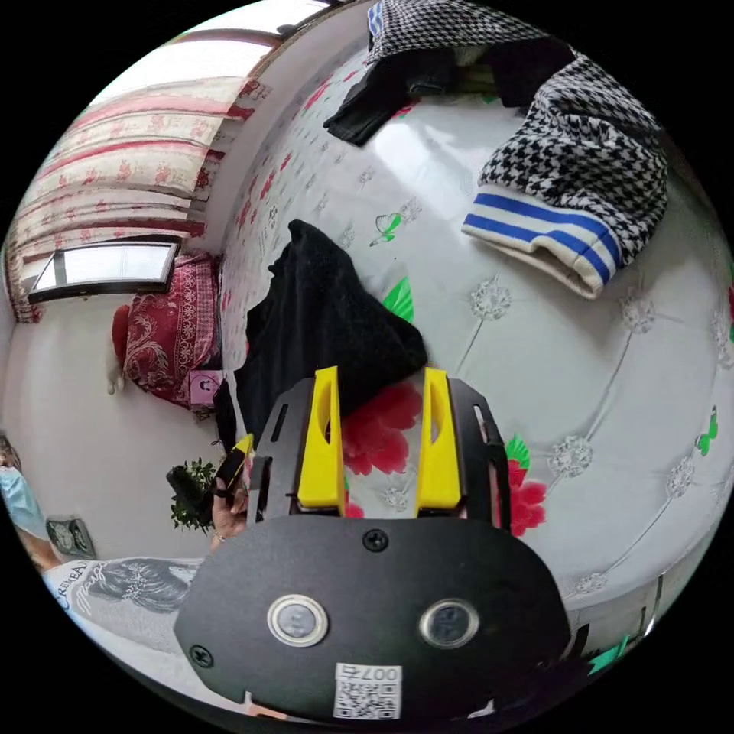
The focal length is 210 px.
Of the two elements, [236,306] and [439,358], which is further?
[236,306]

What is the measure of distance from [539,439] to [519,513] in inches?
3.03

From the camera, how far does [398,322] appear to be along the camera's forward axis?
231mm

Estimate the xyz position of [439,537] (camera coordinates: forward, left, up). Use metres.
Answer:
(0.044, -0.018, -0.042)

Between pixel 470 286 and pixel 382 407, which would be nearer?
pixel 470 286

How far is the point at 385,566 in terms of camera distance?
39 mm

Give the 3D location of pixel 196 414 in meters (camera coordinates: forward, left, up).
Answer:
(1.343, 1.343, -0.305)

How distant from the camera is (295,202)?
480mm

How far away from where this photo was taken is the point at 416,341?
0.223 m

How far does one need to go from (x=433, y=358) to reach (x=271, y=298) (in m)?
0.493

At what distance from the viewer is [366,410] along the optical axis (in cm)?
29.0

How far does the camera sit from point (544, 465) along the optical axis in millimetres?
139

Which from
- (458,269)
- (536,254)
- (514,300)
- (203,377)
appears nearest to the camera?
(536,254)

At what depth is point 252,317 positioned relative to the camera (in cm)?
58.4

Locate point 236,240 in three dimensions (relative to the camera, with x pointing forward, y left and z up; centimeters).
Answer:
(109.2, 87.2, 88.6)

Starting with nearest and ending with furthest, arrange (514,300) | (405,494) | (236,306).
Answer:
1. (514,300)
2. (405,494)
3. (236,306)

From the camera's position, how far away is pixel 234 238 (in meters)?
1.157

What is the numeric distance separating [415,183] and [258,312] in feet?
1.764

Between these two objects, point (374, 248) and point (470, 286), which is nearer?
point (470, 286)

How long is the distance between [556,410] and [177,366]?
1813mm

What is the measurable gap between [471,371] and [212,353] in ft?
5.330

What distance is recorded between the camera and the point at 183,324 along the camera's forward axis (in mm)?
1170

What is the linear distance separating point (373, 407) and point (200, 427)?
191.1 cm
